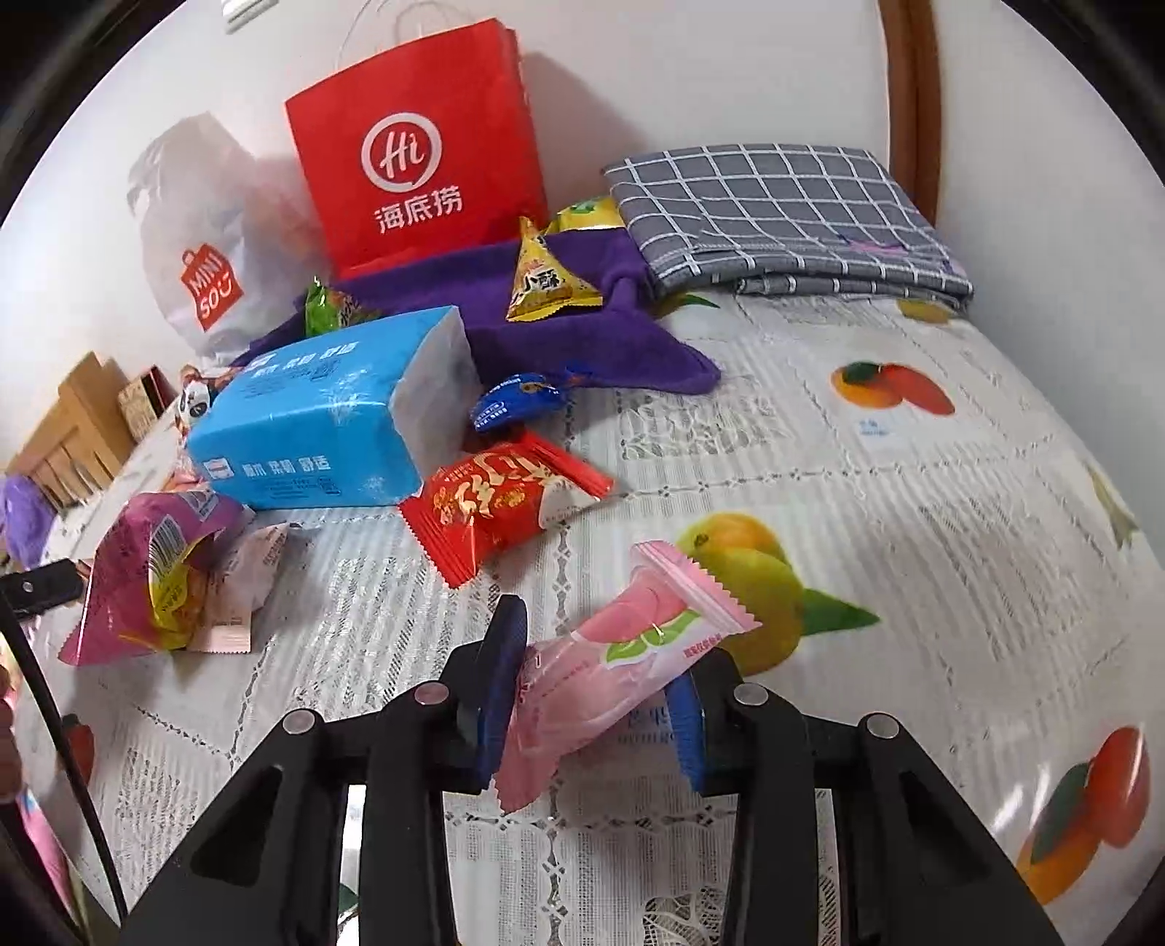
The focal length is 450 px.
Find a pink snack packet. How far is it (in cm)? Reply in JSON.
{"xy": [584, 681], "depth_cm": 10.0}
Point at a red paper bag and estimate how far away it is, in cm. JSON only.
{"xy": [419, 152], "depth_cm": 30.1}
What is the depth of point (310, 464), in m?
0.176
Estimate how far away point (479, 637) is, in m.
0.140
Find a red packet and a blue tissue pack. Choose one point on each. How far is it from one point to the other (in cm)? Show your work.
Red packet: at (487, 503), depth ≈ 14.9 cm
Blue tissue pack: at (349, 415), depth ≈ 15.6 cm
Difference across the image ≈ 6.8 cm
Depth difference = 15.6 - 14.9 = 0.7 cm
Distance = sqrt(difference across the image^2 + depth difference^2) = sqrt(6.8^2 + 0.7^2) = 6.8 cm
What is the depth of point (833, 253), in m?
0.289
